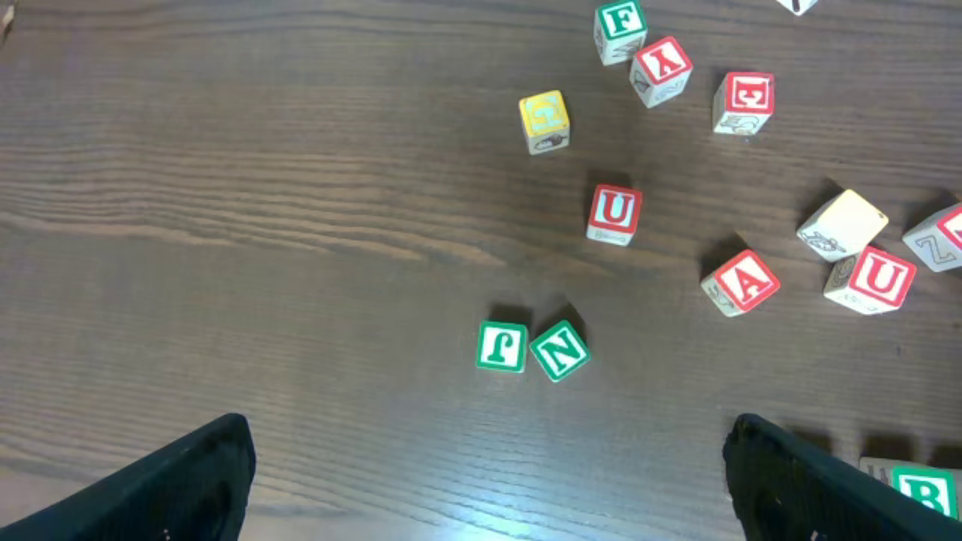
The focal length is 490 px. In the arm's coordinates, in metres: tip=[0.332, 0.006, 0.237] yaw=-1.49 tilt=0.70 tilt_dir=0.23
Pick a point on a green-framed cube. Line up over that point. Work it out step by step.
Green-framed cube: at (620, 38)
Spot straight below the gripper: (527, 404)
Offset right in the image ~ 0.070 m
Offset up in the image ~ 0.255 m
Image right, in the arm's axes = (cos(yaw), sin(yaw)) = (cos(-1.49), sin(-1.49)) = (0.081, -0.997)
Image up, in the arm's axes = (-sin(yaw), cos(yaw)) = (0.997, 0.081)
Move = offset right * image right + offset up * image up = 0.070 * (0.081, -0.997) + 0.255 * (0.997, 0.081) = (0.260, -0.049) m
Goal = tip + move = (0.332, 0.006) + (0.260, -0.049) = (0.592, -0.043) m
Length of the move = sqrt(0.260**2 + (-0.049)**2) = 0.265 m
Lined up already (within 0.02 m)? 0.265 >= 0.02, so no
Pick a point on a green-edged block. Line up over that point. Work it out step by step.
Green-edged block: at (559, 347)
Spot straight below the gripper: (527, 404)
Offset right in the image ~ 0.022 m
Offset up in the image ~ 0.036 m
Image right, in the arm's axes = (cos(yaw), sin(yaw)) = (cos(-1.49), sin(-1.49)) = (0.081, -0.997)
Image up, in the arm's axes = (-sin(yaw), cos(yaw)) = (0.997, 0.081)
Move = offset right * image right + offset up * image up = 0.022 * (0.081, -0.997) + 0.036 * (0.997, 0.081) = (0.038, -0.019) m
Goal = tip + move = (0.332, 0.006) + (0.038, -0.019) = (0.370, -0.013) m
Length of the move = sqrt(0.038**2 + (-0.019)**2) = 0.042 m
Lined up already (within 0.02 m)? 0.042 >= 0.02, so no
